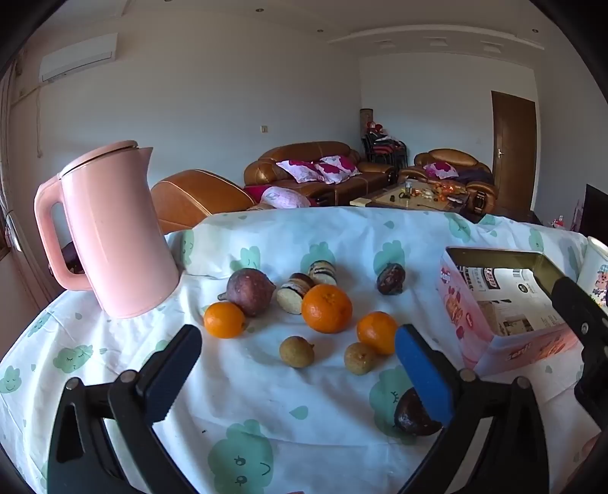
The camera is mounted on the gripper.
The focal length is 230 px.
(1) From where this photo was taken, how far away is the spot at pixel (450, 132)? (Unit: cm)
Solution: 298.4 cm
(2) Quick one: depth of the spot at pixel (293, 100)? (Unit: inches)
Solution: 106.5 in
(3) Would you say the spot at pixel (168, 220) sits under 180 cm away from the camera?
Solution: yes
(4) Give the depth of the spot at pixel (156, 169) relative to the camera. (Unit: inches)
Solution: 71.0 in
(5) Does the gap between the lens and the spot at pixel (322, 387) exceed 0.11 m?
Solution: yes
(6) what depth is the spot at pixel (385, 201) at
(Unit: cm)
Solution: 163.8 cm
